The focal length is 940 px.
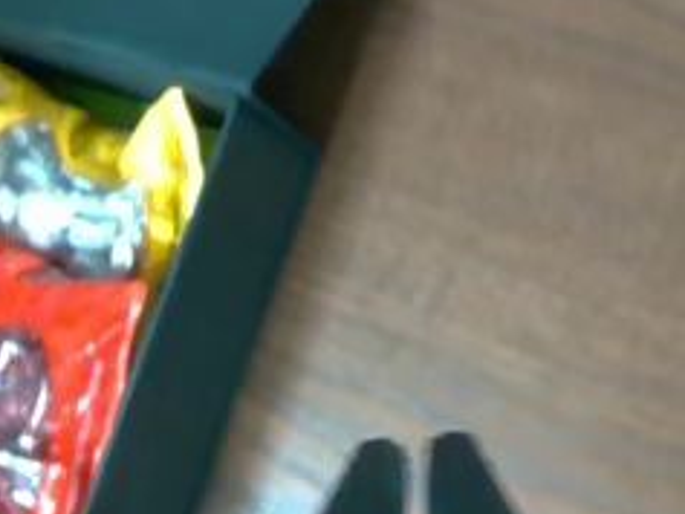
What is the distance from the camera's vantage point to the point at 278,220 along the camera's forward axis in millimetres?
366

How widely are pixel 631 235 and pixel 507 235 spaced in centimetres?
4.6

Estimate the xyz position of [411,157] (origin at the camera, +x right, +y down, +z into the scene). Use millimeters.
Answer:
(28, -40, 372)

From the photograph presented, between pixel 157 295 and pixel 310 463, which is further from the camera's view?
pixel 310 463

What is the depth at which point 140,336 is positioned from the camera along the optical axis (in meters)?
0.32

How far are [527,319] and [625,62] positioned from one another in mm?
106

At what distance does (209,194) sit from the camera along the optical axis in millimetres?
308

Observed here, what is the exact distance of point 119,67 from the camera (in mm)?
334

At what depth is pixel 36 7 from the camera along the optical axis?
0.34m

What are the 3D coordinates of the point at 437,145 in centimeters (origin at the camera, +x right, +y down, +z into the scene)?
(3.8, -4.5, 37.0)

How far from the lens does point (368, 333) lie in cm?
36.8

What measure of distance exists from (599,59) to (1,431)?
25.4cm

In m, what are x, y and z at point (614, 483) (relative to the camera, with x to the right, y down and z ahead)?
(0.097, 0.080, 0.335)

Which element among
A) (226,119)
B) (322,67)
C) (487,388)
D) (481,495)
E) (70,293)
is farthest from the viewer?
(322,67)

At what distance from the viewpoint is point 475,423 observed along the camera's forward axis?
35.1 cm

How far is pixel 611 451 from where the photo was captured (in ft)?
1.10

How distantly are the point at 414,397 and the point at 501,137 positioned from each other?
4.14 inches

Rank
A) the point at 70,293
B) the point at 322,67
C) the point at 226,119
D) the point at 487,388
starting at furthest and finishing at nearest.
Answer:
the point at 322,67 → the point at 487,388 → the point at 70,293 → the point at 226,119

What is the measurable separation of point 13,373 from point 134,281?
0.161ft

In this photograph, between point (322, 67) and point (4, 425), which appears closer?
point (4, 425)

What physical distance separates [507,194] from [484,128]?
28 mm

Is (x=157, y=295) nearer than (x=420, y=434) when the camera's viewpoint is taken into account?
Yes

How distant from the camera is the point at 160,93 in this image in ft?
1.15
